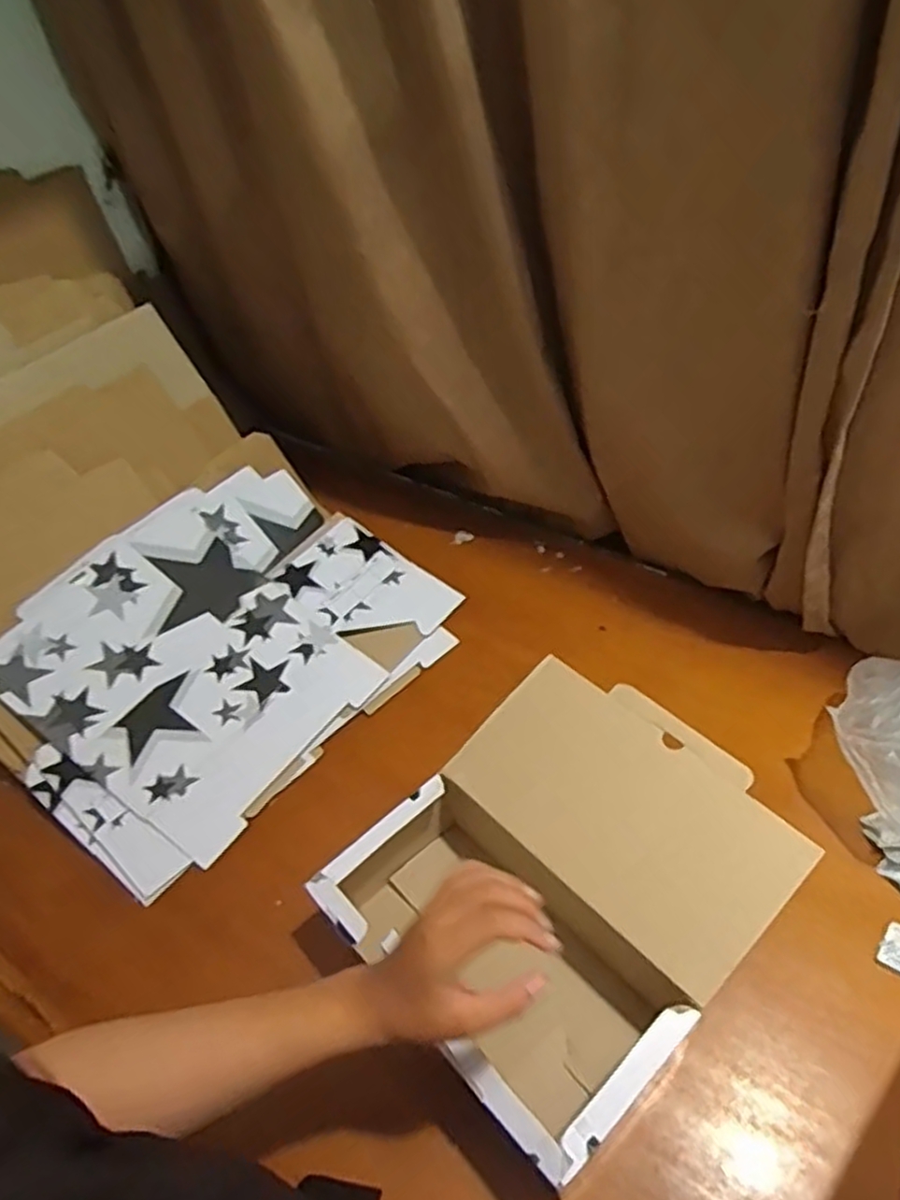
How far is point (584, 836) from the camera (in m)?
0.535
